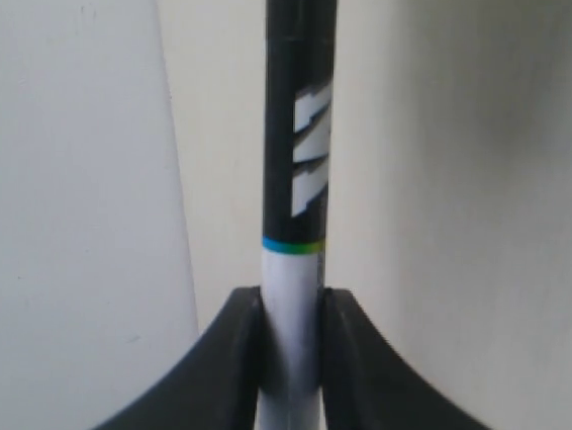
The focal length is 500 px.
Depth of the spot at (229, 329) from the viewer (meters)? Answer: 0.095 m
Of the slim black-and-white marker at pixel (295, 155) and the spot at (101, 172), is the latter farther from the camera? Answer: Yes
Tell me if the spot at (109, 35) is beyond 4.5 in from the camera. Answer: Yes
